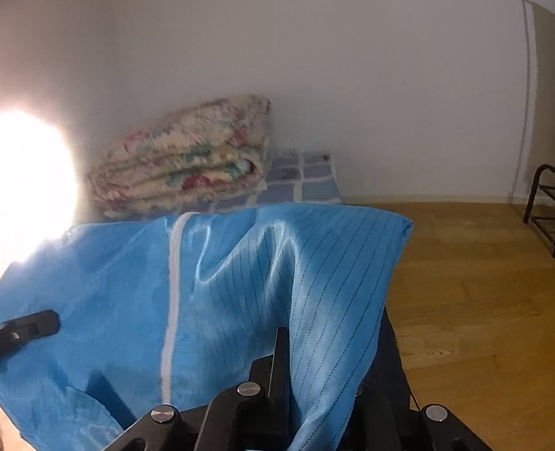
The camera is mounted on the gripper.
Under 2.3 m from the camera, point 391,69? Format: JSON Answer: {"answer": true}
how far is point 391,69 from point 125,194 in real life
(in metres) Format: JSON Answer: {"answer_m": 1.351}
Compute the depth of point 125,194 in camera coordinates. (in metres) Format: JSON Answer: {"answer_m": 0.988}
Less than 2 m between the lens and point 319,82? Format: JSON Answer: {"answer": true}
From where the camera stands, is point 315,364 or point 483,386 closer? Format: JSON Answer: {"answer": "point 315,364"}
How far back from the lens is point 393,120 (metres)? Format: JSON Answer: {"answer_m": 1.290}
